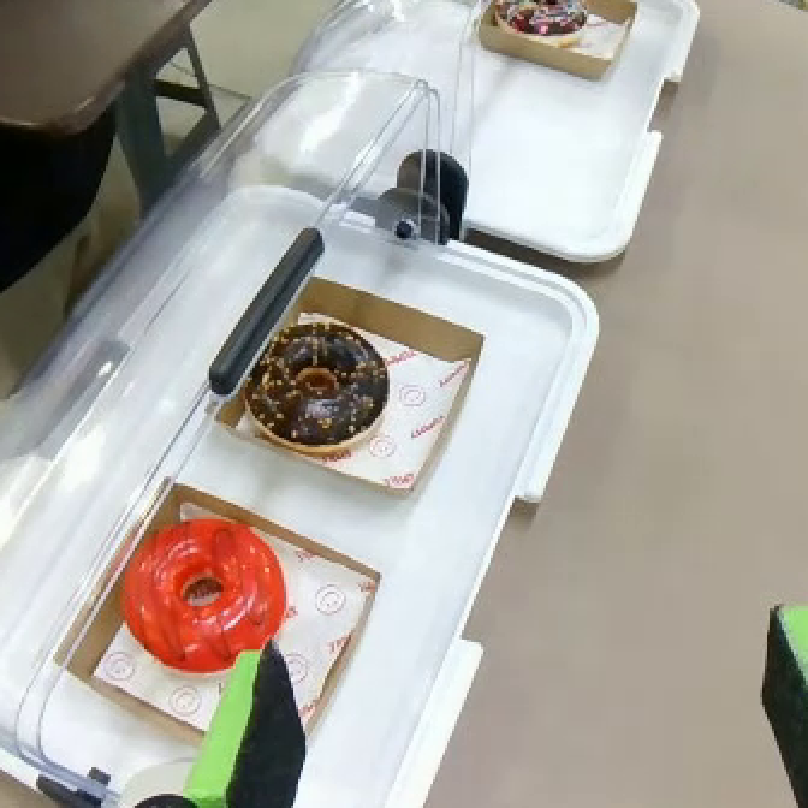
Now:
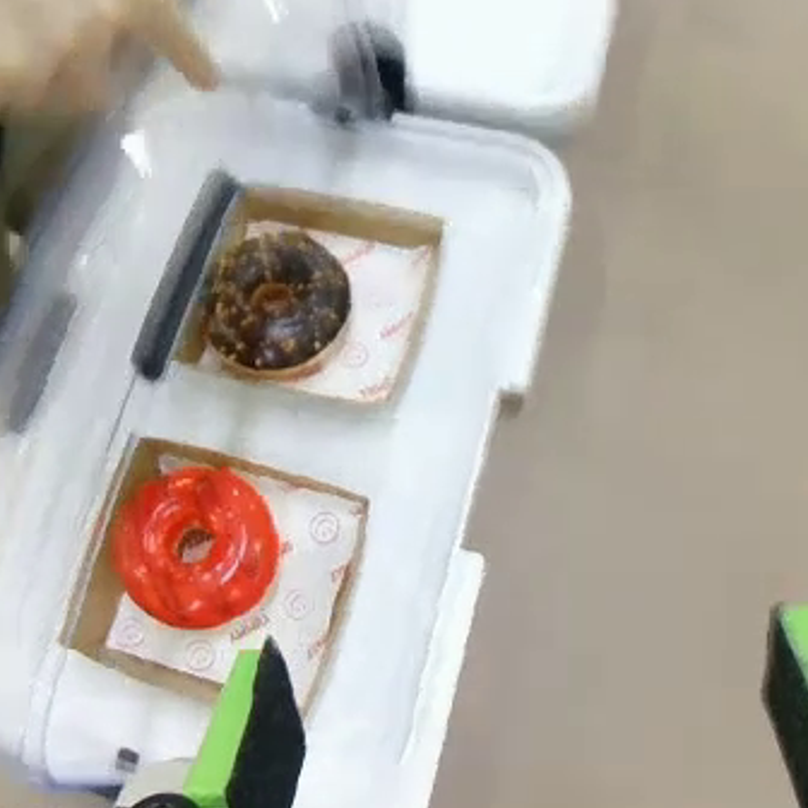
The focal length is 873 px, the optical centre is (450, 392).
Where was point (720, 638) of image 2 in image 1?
[699, 757]
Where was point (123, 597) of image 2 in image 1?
[121, 629]
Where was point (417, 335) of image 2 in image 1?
[444, 437]
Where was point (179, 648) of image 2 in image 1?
[166, 690]
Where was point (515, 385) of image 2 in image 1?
[531, 495]
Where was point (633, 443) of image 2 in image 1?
[635, 566]
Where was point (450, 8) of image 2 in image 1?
[510, 157]
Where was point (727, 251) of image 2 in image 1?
[738, 406]
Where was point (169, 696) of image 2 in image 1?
[150, 732]
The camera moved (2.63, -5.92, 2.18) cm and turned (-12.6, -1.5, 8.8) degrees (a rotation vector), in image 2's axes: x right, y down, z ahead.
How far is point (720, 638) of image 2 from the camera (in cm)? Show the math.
Same point in image 1: (699, 757)
Lens distortion: too large to triangulate
Estimated depth ≈ 46.9 cm
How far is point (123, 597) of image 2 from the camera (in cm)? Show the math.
Same point in image 1: (121, 629)
Lens distortion: too large to triangulate
Estimated depth ≈ 46.6 cm
